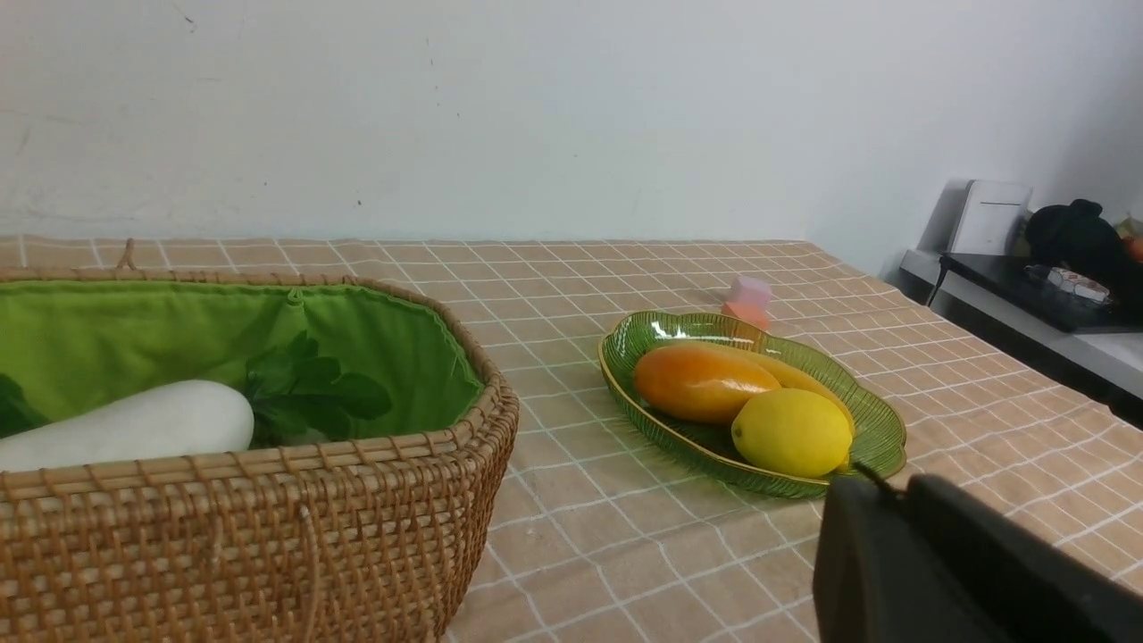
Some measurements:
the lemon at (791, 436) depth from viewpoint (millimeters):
553
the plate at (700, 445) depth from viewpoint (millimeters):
605
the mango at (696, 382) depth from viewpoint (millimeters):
607
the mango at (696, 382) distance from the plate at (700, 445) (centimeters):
4.7
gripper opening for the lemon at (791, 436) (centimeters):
8.0
